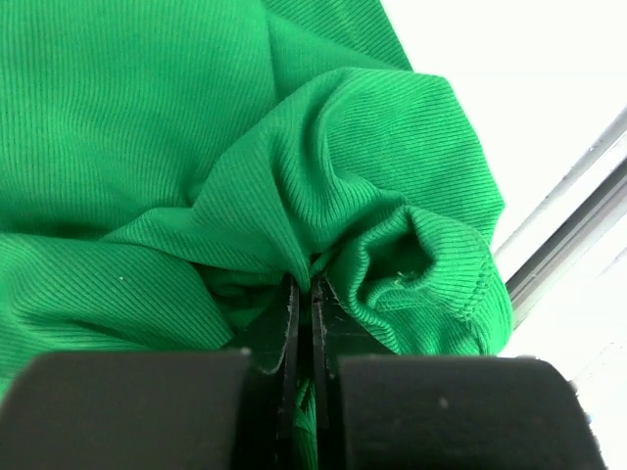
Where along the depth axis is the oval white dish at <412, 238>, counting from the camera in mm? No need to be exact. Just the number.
no oval white dish visible
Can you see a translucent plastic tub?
no
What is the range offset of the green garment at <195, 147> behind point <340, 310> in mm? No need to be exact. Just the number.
31
